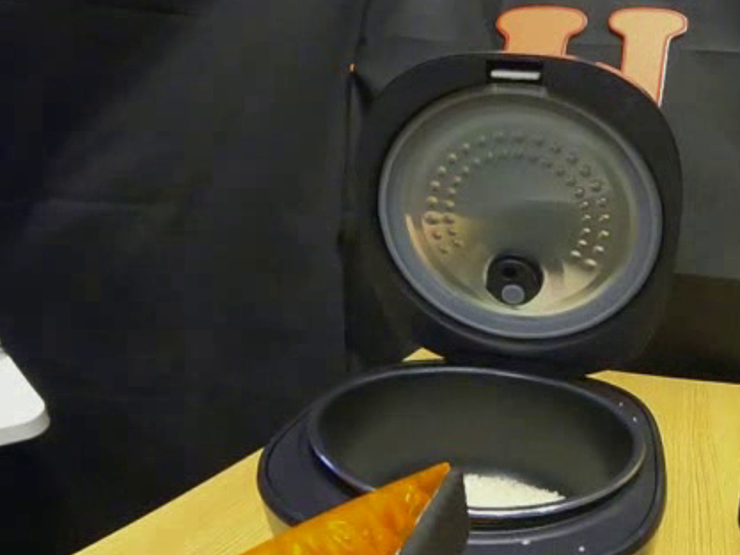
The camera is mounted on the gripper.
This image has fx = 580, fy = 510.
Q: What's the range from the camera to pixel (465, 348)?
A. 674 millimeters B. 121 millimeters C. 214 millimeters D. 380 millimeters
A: D
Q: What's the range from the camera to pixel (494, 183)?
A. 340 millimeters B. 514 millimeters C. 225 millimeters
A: A
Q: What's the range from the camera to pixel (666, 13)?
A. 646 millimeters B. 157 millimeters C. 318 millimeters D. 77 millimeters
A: A
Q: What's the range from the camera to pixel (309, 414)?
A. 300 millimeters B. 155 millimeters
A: A
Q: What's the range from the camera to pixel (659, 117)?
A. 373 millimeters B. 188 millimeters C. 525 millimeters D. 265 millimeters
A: D
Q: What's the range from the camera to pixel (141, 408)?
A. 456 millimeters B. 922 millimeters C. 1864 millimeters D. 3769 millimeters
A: B
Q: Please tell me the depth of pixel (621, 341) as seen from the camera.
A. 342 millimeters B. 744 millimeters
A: A
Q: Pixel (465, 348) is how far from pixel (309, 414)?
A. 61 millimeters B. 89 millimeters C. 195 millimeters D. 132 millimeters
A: D
